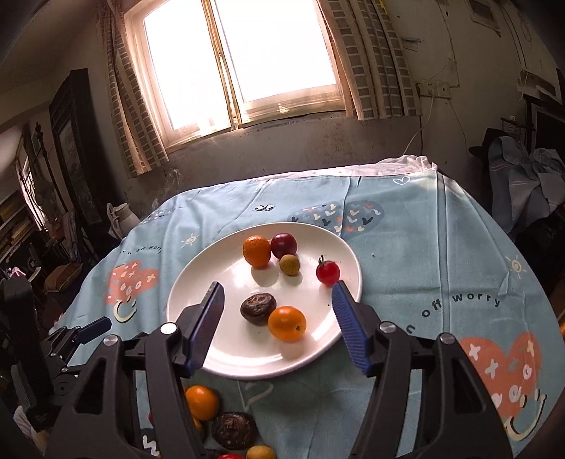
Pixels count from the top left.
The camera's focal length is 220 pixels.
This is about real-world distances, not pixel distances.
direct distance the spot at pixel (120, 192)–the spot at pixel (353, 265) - 68.7 inches
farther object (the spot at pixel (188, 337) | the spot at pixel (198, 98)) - the spot at pixel (198, 98)
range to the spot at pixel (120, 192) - 52.7 inches
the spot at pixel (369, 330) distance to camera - 2.9 inches
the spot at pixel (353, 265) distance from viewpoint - 9.9 inches
